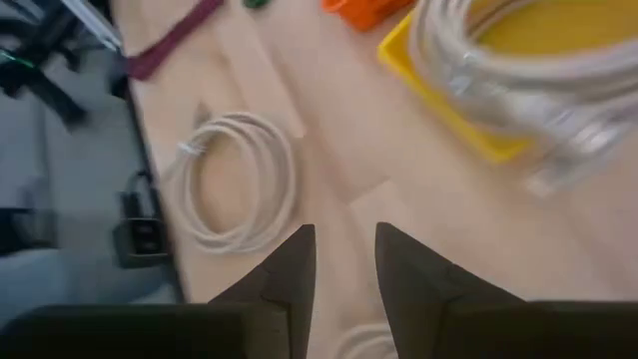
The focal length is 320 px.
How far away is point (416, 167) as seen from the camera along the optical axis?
0.839ft

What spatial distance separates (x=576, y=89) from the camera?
0.138 meters

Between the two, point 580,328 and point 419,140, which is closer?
point 580,328

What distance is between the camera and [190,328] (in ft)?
0.113

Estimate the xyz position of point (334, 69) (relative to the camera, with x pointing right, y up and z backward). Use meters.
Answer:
(0.015, 0.103, -0.304)

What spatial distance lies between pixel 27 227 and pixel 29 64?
1.964 metres

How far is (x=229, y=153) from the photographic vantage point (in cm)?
34.3

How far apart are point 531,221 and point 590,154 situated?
0.360 ft

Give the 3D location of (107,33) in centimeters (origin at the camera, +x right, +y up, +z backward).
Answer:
(-31.0, 21.4, -47.0)

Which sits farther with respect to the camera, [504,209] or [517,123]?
[504,209]

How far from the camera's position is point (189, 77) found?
1.289 feet

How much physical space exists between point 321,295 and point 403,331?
0.203m

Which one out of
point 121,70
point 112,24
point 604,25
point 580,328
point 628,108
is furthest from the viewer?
point 112,24

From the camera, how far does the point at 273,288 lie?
2.44 inches

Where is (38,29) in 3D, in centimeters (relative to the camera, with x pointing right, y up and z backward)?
(-48.7, 26.1, -55.7)

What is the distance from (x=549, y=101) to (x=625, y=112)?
3.7cm

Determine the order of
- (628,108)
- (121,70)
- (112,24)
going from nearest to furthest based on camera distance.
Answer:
(628,108), (121,70), (112,24)

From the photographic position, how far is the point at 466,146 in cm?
24.2

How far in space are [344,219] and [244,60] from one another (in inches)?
8.36

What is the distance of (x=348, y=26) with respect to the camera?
0.304 meters

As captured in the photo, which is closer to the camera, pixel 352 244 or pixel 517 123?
pixel 517 123

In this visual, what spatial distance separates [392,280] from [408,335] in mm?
14

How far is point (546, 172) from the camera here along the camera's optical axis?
207mm
